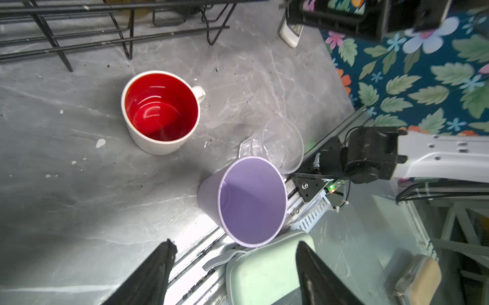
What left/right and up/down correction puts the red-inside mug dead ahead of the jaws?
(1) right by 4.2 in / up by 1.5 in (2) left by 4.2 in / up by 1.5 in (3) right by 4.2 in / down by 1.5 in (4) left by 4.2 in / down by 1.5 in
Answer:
2
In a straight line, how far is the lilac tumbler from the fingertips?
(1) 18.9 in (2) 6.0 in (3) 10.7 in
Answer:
2
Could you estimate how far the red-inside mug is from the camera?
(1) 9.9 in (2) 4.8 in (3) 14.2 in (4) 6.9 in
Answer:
1
